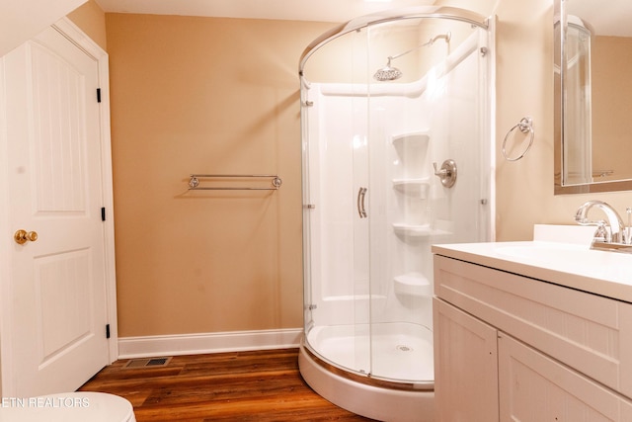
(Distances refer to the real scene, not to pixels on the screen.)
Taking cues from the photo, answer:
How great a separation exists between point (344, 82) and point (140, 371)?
2402mm

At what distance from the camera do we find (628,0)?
3.15ft

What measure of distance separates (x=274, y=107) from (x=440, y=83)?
3.80 ft

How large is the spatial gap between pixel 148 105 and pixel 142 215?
789 mm

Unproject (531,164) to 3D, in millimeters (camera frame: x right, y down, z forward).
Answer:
(929, -200, 1322)

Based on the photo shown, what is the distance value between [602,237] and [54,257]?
238 centimetres

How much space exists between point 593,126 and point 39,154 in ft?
7.87

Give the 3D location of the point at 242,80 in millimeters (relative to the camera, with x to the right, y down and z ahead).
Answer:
(-539, -955, 2252)

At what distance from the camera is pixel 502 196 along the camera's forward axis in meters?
1.51

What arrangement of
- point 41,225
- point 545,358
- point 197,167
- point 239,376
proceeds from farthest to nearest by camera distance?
point 197,167 > point 239,376 > point 41,225 > point 545,358

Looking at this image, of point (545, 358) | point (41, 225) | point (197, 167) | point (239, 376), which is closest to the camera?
point (545, 358)

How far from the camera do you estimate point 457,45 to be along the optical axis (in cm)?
163

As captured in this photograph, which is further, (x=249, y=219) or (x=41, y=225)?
(x=249, y=219)

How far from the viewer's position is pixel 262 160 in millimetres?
2277

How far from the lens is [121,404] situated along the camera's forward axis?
82 centimetres

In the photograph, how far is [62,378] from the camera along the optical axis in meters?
1.65

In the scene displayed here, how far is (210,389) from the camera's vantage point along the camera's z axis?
1.75 meters

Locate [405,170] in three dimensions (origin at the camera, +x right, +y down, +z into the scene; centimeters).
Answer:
(51, -23, 177)

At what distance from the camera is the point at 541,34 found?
1253 millimetres

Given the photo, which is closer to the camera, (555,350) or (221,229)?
(555,350)

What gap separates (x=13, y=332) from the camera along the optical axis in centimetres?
135

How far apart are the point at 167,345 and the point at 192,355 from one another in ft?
0.64

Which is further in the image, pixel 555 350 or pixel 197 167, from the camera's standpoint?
pixel 197 167
